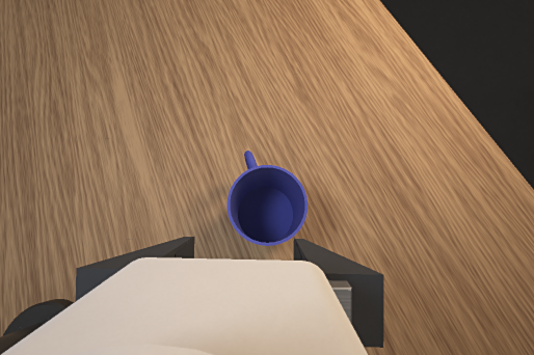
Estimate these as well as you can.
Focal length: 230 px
Before grasping, in my camera's picture, do I need to go up or down to point straight at the surface at [478, 296]? Format: JSON
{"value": "down"}
how far ahead of the gripper tips is the surface at [478, 296] along its axis
In centimetres, please. Format: JSON
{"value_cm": 16.8}
Project the fingertip-to-mug vector onto the approach axis: how long is it? In centimetres, please. Format: JSON
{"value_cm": 19.6}
